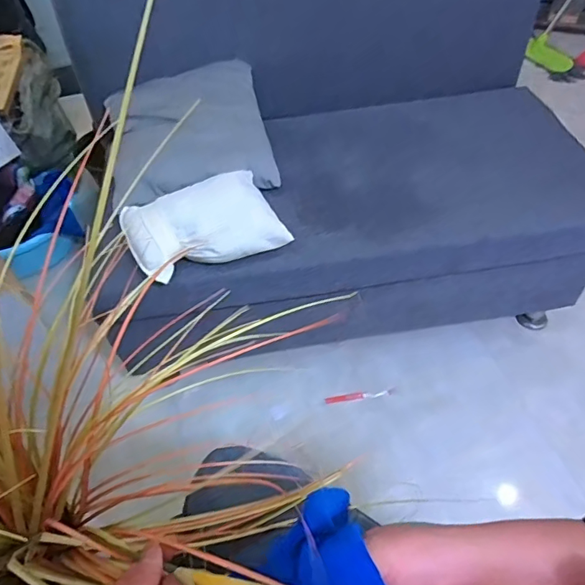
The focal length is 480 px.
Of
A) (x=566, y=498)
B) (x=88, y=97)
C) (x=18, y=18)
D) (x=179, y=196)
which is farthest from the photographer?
(x=18, y=18)

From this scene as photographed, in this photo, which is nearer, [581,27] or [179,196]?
[179,196]

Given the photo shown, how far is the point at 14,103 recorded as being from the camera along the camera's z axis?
1.324 metres

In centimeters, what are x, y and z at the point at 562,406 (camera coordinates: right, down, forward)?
(64.9, 27.4, 115.3)

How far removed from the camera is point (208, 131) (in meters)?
1.006

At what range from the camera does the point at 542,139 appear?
1.128 m

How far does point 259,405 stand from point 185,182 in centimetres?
52.5

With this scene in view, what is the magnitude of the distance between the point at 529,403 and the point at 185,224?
90.9 centimetres

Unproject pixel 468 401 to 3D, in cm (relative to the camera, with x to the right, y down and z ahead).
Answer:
(42.6, 26.2, 116.1)

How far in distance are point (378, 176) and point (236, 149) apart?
33.9cm

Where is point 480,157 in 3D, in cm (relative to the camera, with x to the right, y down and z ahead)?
(47.6, -34.2, 121.5)

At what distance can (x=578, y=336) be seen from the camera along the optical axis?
123.5 cm

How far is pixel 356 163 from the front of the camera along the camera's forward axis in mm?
1119

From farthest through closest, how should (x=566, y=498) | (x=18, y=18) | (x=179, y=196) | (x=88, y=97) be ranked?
(x=18, y=18) > (x=88, y=97) > (x=566, y=498) > (x=179, y=196)

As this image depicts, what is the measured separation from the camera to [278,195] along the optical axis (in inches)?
39.52

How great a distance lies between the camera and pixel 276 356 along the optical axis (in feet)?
3.725

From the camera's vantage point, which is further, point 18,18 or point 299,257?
point 18,18

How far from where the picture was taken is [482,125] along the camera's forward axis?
3.979ft

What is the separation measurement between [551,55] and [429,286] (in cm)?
157.9

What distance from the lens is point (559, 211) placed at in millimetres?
1095

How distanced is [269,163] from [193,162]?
0.515ft

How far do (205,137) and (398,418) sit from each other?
77.2 centimetres
